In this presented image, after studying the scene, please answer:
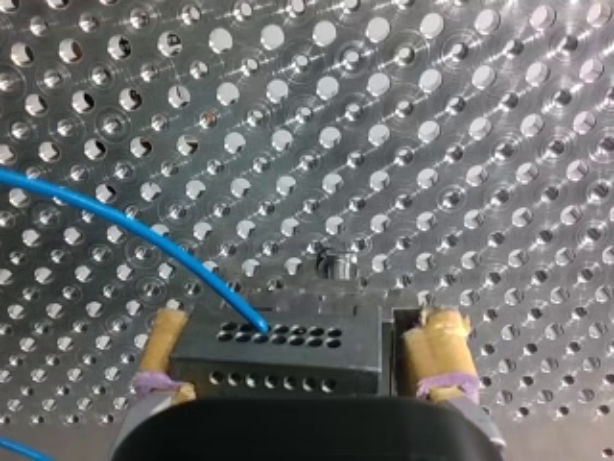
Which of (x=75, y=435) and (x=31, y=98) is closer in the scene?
(x=31, y=98)

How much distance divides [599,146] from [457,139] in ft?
0.189

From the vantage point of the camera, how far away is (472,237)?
0.258 meters

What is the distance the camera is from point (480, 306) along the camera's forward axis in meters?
0.273

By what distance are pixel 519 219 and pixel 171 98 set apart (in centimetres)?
15.6

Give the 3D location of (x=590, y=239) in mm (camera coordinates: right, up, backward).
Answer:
(124, -4, -256)

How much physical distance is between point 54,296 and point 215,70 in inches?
5.40

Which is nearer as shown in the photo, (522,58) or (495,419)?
(522,58)

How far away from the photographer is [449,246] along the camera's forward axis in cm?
26.1

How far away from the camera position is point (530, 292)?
0.269 metres

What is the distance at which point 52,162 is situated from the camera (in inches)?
9.76

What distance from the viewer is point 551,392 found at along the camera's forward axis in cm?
29.2

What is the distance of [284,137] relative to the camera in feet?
0.789

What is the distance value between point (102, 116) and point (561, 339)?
0.763ft

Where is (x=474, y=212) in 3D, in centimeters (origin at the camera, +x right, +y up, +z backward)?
(7.4, 0.8, -25.4)

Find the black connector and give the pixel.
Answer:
(277,350)

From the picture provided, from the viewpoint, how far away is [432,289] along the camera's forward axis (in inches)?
10.68

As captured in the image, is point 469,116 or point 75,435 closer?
point 469,116
